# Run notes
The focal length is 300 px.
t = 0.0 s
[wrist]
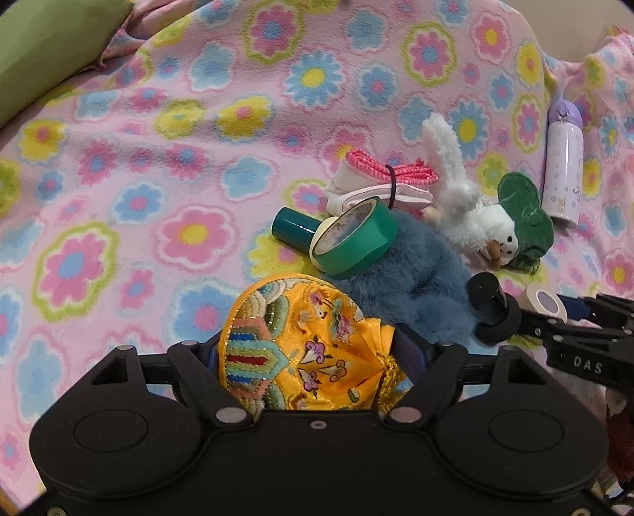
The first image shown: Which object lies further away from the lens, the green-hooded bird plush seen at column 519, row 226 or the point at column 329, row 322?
the green-hooded bird plush seen at column 519, row 226

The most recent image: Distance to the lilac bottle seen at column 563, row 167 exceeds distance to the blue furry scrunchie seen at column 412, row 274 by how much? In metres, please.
0.134m

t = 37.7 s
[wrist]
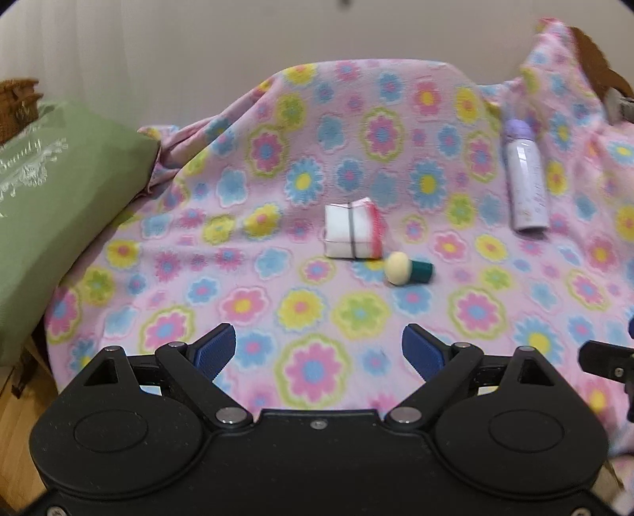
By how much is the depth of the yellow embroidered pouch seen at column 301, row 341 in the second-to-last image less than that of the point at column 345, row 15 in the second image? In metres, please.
0.246m

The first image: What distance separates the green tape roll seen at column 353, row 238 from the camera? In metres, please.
0.137m

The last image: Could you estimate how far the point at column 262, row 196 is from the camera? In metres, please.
0.444m

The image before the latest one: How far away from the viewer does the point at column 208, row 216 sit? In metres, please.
0.215m

